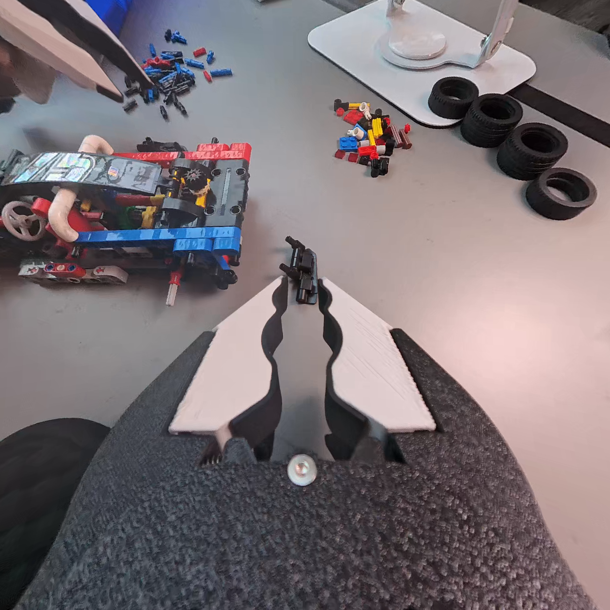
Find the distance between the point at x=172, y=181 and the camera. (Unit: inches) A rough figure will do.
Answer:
About 6 inches from the camera.
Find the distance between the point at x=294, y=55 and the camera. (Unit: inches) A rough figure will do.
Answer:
About 12 inches from the camera.
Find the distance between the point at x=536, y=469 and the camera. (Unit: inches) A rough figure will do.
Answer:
About 6 inches from the camera.
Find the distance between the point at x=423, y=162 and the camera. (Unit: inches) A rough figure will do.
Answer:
About 9 inches from the camera.
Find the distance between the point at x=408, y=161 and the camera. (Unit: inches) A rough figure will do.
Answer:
About 9 inches from the camera.
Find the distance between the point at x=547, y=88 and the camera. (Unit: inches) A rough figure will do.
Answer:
About 11 inches from the camera.
